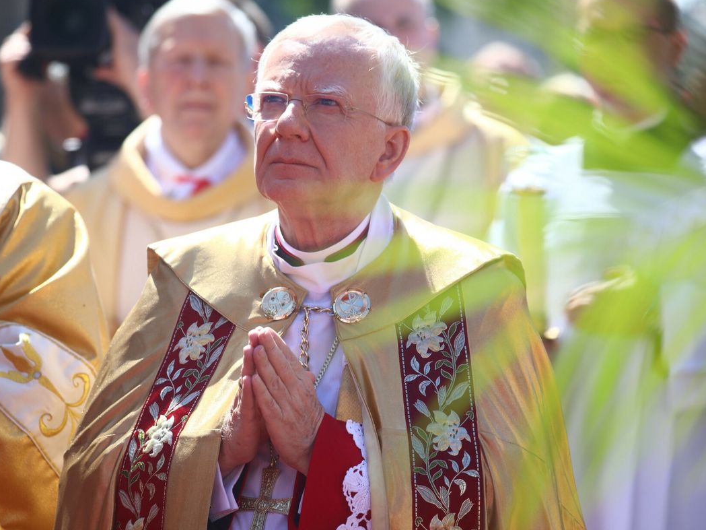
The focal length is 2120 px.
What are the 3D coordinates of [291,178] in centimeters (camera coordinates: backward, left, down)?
(-533, 16, -22)

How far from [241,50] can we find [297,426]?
15.9ft

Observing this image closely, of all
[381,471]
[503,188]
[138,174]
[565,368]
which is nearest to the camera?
[565,368]

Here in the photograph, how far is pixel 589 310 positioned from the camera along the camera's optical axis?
151 cm

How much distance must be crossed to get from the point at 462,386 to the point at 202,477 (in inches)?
26.2

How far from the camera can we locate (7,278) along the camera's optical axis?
6029 millimetres

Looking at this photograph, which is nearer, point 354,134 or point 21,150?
point 354,134

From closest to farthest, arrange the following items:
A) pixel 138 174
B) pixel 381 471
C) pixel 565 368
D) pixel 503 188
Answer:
1. pixel 565 368
2. pixel 503 188
3. pixel 381 471
4. pixel 138 174

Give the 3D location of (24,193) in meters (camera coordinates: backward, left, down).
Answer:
(-6.40, 0.99, -0.22)

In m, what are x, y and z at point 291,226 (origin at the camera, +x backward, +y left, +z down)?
(-5.69, 0.17, -0.10)

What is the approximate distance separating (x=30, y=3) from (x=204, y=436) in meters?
5.56

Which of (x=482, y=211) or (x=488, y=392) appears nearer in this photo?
(x=482, y=211)

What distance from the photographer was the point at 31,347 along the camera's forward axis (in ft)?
19.3

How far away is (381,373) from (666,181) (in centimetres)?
382

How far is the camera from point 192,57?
9458 millimetres

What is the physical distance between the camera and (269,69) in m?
5.57

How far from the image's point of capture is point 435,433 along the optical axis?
505 cm

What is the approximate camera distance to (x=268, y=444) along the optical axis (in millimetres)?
5273

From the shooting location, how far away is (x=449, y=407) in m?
5.13

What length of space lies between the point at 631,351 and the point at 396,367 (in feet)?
12.5

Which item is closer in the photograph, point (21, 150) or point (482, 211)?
point (482, 211)

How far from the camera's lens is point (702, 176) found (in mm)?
1397

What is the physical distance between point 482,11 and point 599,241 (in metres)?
0.17
